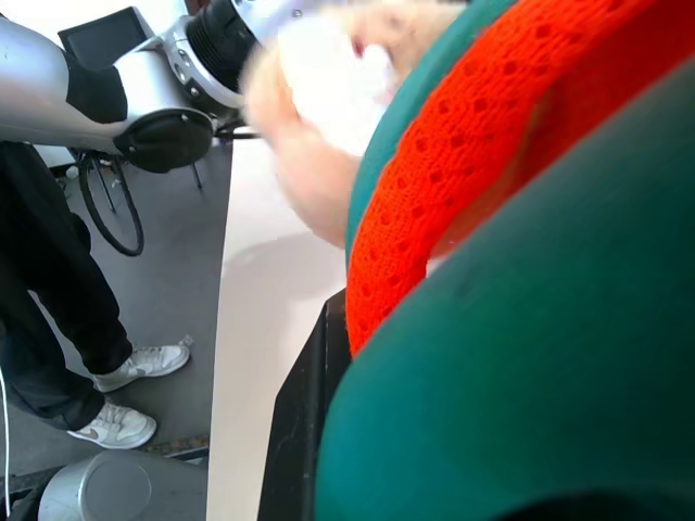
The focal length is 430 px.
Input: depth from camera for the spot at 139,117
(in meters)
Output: approximately 0.29 m
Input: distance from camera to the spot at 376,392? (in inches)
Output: approximately 3 in
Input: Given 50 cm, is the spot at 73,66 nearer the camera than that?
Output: yep
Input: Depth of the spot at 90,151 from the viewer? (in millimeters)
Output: approximately 302 mm
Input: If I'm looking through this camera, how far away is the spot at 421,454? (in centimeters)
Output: approximately 6 cm
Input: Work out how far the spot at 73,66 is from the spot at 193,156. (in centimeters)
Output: approximately 9 cm
